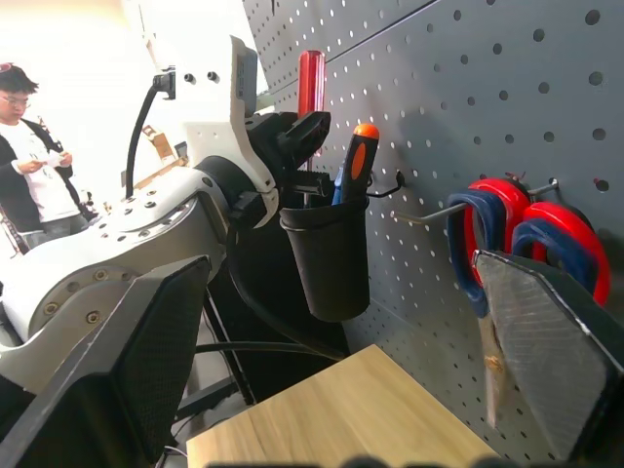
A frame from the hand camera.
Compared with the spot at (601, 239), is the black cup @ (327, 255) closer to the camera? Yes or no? No.
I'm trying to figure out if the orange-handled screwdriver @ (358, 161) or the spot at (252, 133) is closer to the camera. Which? I'd say the spot at (252, 133).
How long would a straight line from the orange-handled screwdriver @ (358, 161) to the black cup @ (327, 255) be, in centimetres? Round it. Straight line: 8 cm.
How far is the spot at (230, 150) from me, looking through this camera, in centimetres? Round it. Looks like 23 cm.
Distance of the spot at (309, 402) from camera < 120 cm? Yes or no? Yes.
